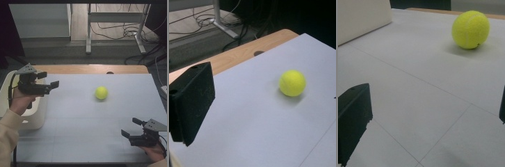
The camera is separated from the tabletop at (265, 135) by 32.2 centimeters.
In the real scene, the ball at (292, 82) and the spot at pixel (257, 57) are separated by 18.9 centimeters, point to point.
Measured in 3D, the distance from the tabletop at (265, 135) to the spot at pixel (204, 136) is 12.1 centimeters.
